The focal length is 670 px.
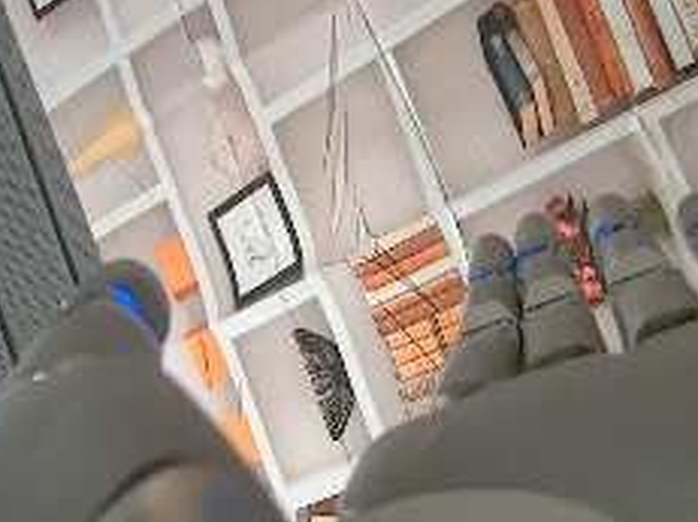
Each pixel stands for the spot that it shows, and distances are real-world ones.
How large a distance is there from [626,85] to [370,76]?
24.9cm

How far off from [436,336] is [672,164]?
26.7cm

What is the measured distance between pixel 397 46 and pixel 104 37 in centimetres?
38.0

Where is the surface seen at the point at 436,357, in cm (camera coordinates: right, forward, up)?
(9.1, 66.9, -8.6)

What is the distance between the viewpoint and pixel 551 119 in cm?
58.1

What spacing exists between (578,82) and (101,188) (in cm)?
57.2

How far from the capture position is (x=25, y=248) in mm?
1603

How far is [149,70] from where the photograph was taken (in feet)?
2.594

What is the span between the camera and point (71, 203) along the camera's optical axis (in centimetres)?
173.6

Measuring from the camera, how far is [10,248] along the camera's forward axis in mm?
1580

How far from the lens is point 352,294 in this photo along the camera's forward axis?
69.8cm

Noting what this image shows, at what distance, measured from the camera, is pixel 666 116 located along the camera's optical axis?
20.80 inches

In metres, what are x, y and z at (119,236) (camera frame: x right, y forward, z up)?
(-0.265, 0.839, 0.031)

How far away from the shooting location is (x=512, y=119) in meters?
0.599

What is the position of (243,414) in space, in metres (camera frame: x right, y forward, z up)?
(-0.110, 0.785, -0.153)

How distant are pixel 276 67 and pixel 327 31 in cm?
7.0

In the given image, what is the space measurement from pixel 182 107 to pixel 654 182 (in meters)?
0.511

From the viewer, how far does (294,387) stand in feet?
2.457
